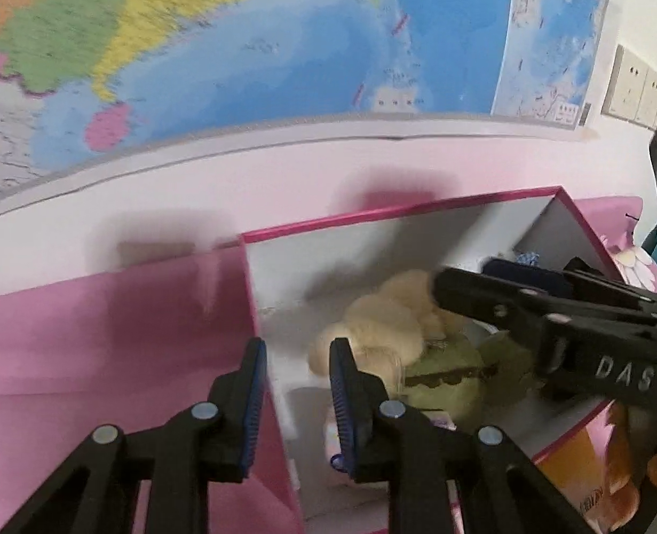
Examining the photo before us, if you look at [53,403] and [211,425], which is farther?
[53,403]

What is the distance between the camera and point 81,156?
0.155 meters

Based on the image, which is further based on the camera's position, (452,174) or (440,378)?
(452,174)

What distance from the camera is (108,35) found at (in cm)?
11.0

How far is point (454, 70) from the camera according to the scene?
181mm

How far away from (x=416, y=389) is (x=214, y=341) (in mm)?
164

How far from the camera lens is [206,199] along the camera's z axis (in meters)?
0.215

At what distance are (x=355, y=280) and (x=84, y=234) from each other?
0.216 metres

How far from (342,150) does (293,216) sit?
0.064 metres

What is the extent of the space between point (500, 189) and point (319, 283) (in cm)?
19.8

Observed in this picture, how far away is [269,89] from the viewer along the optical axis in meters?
0.167

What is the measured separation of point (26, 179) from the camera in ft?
0.481

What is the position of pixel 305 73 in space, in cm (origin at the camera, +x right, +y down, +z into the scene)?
(-1.1, -11.1, 16.5)

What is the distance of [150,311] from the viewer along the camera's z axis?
0.235m

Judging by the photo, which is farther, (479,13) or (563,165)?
(563,165)

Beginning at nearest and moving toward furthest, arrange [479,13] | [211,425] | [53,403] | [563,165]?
[211,425] → [479,13] → [53,403] → [563,165]

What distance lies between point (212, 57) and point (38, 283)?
9.91 inches

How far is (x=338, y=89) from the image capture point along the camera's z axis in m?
0.178

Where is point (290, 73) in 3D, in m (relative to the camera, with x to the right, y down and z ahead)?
(-0.019, -0.109, 0.163)

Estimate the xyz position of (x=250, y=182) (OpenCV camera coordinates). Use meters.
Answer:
(-0.053, -0.058, 0.215)

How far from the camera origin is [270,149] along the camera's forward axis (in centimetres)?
20.0

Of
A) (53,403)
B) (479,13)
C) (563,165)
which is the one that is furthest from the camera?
(563,165)

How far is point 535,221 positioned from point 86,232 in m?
0.386
